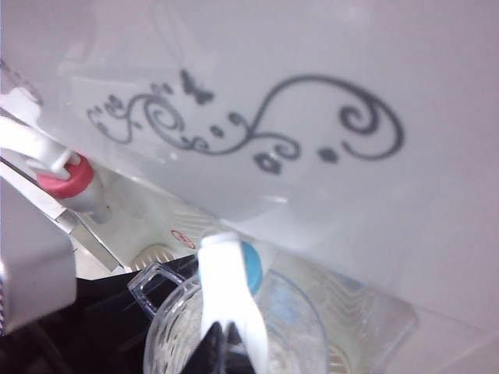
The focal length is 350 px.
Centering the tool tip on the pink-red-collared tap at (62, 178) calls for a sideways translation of 8.6 centimeters to the left.
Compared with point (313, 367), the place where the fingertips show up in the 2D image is higher.
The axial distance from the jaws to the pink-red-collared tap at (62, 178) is 8.6 centimeters.
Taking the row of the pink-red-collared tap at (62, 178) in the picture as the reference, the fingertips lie below it.
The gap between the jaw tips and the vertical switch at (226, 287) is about 1.3 centimeters.
